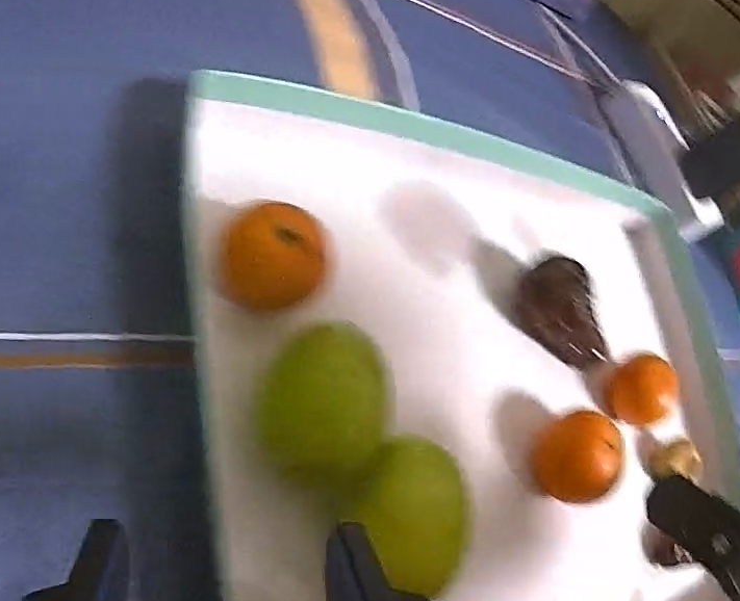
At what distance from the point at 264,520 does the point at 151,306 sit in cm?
7.7

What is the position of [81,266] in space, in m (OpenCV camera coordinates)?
(-0.091, -0.012, 0.188)

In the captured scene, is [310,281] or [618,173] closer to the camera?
[310,281]

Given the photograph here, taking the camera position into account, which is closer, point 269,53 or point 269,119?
point 269,119

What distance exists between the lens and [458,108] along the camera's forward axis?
33.0cm

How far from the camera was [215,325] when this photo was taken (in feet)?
0.664

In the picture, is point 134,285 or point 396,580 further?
point 134,285

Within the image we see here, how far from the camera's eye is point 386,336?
0.241 metres

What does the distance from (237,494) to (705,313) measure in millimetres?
289

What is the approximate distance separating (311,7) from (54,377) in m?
0.228

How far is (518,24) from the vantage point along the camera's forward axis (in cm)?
43.7

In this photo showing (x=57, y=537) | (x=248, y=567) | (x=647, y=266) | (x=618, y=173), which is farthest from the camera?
(x=618, y=173)

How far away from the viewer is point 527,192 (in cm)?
32.2

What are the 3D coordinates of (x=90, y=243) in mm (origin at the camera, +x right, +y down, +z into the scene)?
(-90, -20, 193)

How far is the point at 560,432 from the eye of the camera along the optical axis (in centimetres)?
23.5

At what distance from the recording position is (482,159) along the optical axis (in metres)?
0.293

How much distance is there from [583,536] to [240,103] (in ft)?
0.748

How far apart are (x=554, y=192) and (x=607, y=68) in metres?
0.252

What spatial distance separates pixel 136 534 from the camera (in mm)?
165

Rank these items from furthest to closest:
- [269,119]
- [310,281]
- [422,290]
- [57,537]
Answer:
[422,290]
[269,119]
[310,281]
[57,537]

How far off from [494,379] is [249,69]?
166 mm

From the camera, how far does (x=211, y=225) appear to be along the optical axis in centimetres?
21.9

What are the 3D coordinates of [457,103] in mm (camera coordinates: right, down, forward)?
(50, -106, 332)
